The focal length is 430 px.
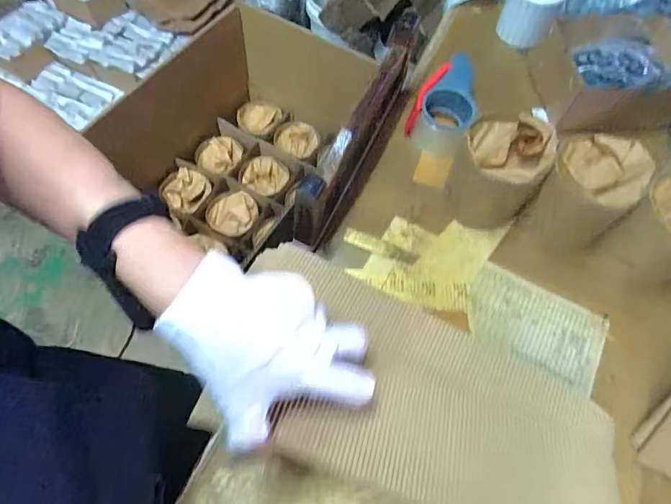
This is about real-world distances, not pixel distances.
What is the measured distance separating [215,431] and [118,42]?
5.100 ft

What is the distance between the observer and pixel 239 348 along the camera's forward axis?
0.959ft

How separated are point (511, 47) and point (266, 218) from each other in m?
0.570

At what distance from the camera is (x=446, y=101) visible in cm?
65.0

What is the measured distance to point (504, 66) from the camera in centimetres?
80.2

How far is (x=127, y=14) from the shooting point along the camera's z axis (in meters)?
1.549

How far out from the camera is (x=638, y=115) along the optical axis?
25.48 inches

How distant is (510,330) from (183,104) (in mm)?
955

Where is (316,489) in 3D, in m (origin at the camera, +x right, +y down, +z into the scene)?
(-0.019, 0.237, 0.426)

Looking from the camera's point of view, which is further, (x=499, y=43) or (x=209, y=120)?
(x=209, y=120)

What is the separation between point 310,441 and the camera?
33.6 cm

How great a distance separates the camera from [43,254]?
1491 mm

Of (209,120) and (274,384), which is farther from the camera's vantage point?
(209,120)

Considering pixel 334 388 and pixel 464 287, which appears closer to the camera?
pixel 334 388

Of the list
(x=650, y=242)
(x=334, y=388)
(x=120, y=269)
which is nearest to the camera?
(x=120, y=269)

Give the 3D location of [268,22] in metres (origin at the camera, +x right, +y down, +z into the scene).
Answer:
(-0.136, -0.463, 0.861)

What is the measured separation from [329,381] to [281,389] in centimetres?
3.6

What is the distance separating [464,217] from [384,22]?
931mm

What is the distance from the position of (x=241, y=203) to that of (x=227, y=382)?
671 millimetres

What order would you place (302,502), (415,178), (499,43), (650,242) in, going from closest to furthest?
(302,502) → (650,242) → (415,178) → (499,43)

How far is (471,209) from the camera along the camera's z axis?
0.565m

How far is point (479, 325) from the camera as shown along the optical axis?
1.716 ft

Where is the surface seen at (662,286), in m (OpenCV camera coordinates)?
(0.395, 0.041, 0.516)
